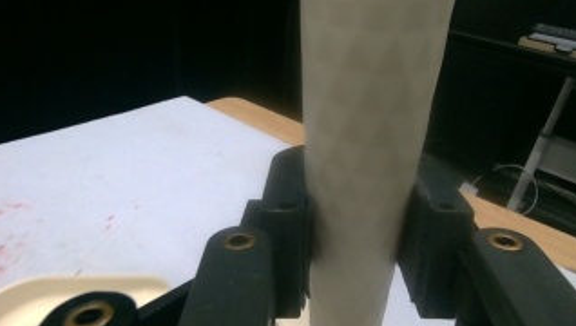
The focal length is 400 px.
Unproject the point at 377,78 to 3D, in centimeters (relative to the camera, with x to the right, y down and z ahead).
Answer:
(1.5, -1.4, 6.4)

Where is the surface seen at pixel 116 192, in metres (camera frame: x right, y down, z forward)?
(-0.159, 0.028, 0.381)

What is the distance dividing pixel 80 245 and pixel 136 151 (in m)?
0.155

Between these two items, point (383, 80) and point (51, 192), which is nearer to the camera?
point (383, 80)

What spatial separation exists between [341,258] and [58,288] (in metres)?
0.256

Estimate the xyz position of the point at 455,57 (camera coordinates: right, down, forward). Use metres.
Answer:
(0.733, -0.464, 1.672)

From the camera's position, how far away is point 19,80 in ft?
3.301

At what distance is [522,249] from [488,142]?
1.777 m

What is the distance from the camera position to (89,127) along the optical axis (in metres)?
0.491

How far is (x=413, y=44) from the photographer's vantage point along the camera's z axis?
0.062 m

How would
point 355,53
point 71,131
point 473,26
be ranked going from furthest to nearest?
point 473,26
point 71,131
point 355,53

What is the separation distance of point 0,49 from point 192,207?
2.835 ft

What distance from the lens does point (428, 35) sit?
62 millimetres

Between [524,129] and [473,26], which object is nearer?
[524,129]

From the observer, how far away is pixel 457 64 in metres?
1.669

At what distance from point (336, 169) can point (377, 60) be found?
0.90 inches

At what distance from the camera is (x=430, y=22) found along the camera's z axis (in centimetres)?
6.1

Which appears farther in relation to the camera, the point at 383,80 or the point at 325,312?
the point at 325,312

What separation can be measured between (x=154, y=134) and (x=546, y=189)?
179.8cm

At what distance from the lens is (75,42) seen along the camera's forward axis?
3.533 feet

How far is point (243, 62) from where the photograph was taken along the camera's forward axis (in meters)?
1.533

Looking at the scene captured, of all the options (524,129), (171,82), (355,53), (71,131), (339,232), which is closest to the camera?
(355,53)

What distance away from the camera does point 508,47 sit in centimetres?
90.7
